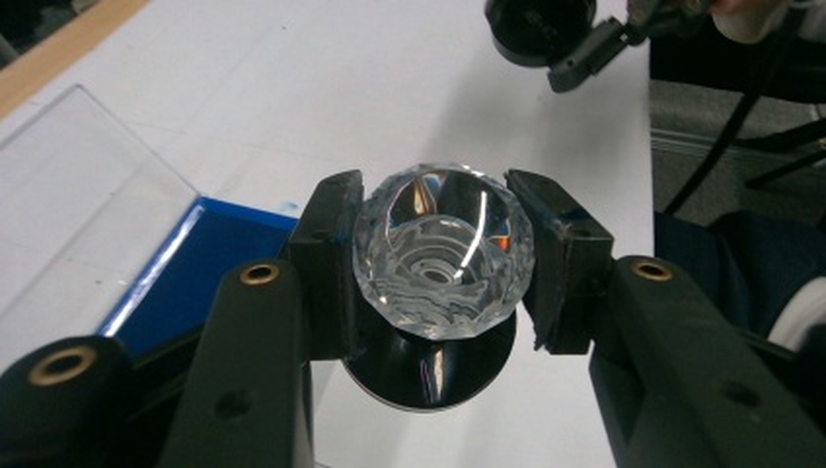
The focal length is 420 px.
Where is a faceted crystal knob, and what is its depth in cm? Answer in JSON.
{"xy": [443, 233], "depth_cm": 9.9}
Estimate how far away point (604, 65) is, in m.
0.221
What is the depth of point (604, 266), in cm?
8.1
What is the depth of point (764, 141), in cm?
112.6
